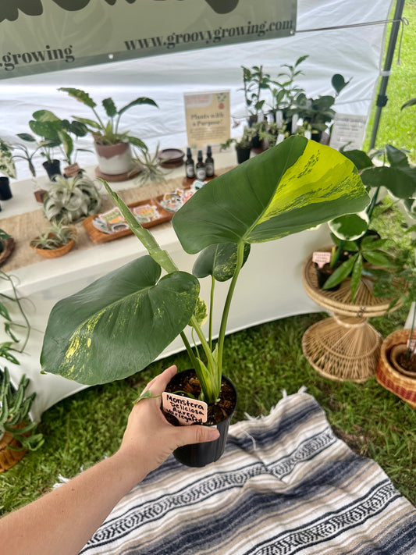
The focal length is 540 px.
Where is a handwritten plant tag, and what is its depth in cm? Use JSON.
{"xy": [184, 408], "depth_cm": 70.9}
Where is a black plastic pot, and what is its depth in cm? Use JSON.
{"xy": [208, 446], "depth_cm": 75.5}
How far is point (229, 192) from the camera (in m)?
0.582
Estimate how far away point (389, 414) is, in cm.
108.0
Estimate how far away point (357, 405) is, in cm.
109.9
